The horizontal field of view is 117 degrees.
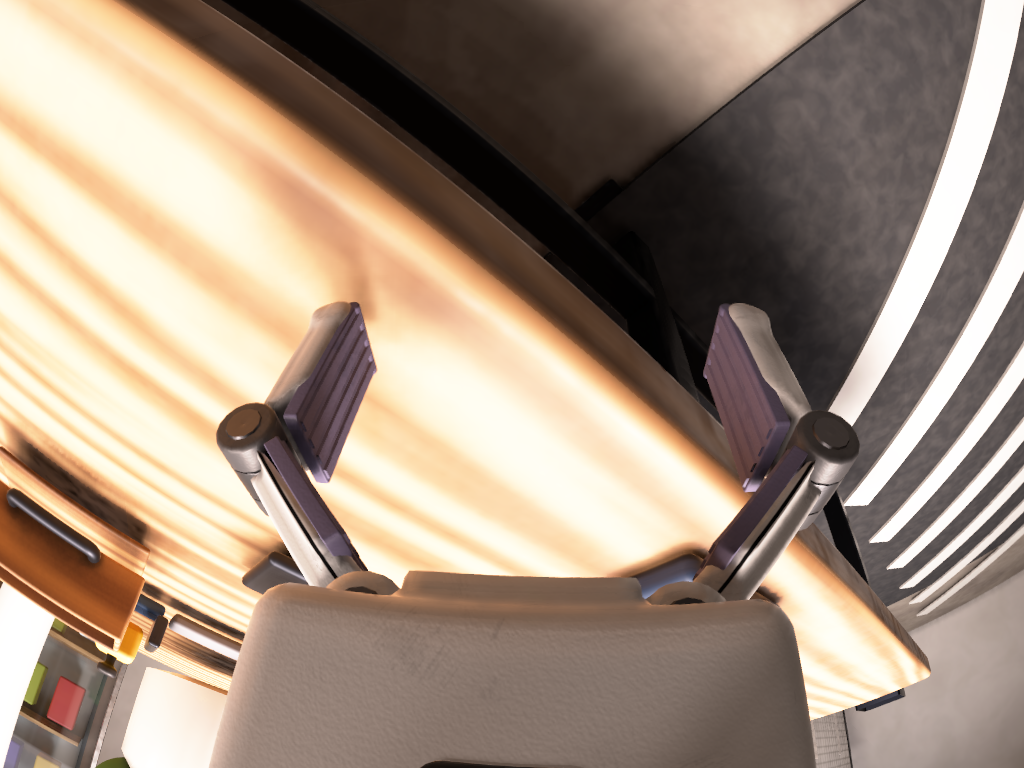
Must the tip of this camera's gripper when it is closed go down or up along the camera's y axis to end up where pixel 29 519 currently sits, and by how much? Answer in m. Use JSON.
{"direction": "down", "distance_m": 0.102}

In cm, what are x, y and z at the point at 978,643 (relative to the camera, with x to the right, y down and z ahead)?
(344.8, 191.8, 218.2)

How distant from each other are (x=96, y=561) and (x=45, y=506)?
91mm

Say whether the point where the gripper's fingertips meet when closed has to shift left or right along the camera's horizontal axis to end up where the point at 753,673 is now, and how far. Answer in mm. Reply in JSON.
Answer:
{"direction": "right", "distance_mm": 20}

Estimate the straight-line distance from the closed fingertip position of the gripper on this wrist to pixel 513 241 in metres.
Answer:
0.05

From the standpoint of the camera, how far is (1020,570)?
2.15 meters

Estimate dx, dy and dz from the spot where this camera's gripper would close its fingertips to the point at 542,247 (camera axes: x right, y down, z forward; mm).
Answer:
(53, -258, 835)

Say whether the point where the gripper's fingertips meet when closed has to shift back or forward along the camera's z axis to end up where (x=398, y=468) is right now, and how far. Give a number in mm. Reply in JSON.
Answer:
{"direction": "forward", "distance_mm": 67}

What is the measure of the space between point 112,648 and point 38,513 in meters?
0.16

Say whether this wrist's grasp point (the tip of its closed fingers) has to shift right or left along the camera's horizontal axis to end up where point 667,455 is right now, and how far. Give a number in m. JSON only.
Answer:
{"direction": "right", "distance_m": 0.053}

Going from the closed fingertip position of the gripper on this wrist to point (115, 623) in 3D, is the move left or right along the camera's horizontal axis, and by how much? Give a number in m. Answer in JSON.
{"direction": "left", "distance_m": 0.263}

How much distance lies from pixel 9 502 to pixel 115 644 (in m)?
0.12

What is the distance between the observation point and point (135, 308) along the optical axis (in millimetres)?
153

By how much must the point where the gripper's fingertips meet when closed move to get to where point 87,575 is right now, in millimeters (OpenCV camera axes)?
(-284, 138, 91)

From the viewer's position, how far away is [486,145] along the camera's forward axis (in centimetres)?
58.8

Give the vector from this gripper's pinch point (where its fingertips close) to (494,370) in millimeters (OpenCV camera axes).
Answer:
(-13, 9, 27)

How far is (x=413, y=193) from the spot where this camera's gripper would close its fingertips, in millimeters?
55

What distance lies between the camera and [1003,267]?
805 millimetres

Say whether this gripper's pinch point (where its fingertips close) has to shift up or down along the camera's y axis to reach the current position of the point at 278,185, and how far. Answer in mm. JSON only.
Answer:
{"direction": "up", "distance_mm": 42}

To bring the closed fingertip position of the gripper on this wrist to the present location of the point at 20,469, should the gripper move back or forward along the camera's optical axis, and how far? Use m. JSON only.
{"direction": "forward", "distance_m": 0.089}
